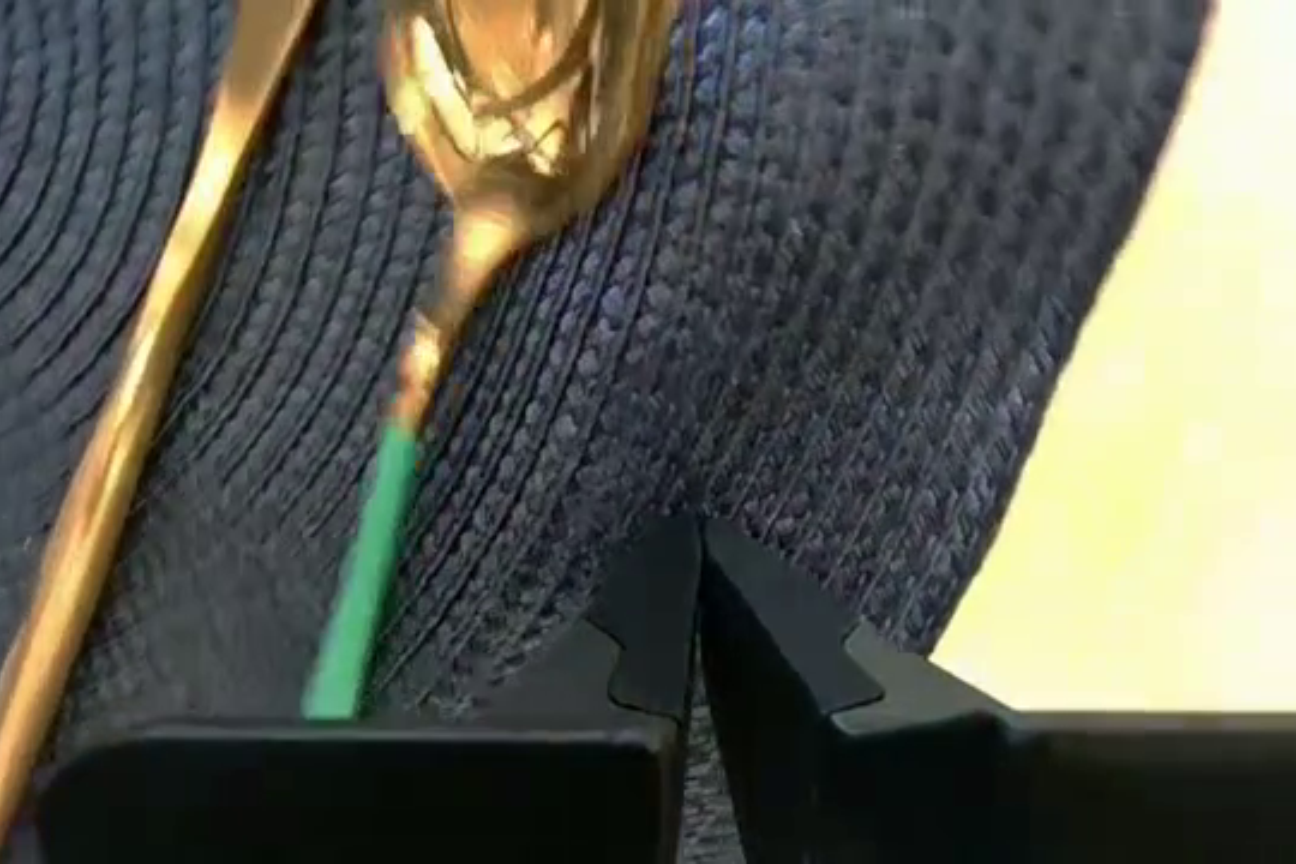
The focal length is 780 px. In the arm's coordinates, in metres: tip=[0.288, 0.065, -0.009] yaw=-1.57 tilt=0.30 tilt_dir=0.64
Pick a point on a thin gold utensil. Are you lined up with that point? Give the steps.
Thin gold utensil: at (135, 418)
Where the gripper would land: (720, 564)
Offset right in the image ≈ -0.084 m
Offset up in the image ≈ 0.020 m
Image right, in the arm's axes = (cos(yaw), sin(yaw)) = (cos(-1.57), sin(-1.57)) = (0.001, -1.000)
Image up, in the arm's axes = (-sin(yaw), cos(yaw)) = (1.000, 0.001)
Move = offset right × image right + offset up × image up = -0.084 × (0.001, -1.000) + 0.020 × (1.000, 0.001) = (0.020, 0.084) m
New position = tip + move = (0.288, 0.065) + (0.020, 0.084) = (0.308, 0.149) m
Length of the move = √(0.020² + 0.084²) = 0.086 m
Lined up (within 0.02 m)? 0.086 ≥ 0.02, so no
